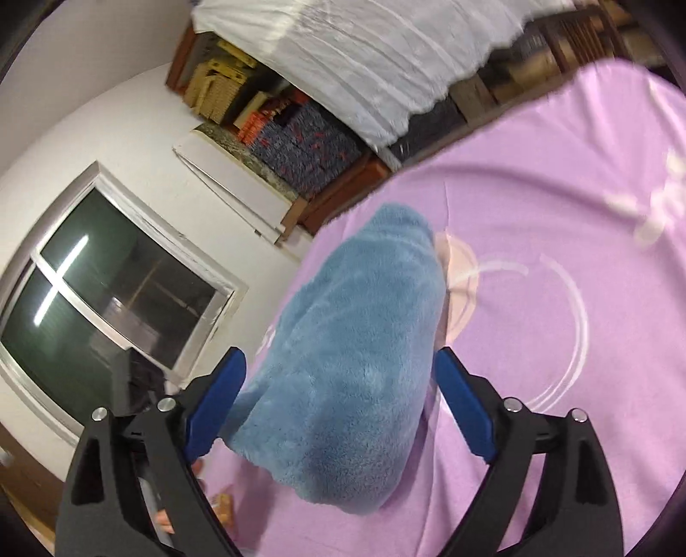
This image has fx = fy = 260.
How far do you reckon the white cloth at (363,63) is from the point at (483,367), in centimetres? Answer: ~101 cm
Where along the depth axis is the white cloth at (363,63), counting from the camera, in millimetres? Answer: ~705 mm
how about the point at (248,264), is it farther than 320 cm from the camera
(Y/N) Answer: N
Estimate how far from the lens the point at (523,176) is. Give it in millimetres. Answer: ~220 mm
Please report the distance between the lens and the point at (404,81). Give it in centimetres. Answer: ~72 cm
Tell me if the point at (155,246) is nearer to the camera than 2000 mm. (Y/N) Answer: Y
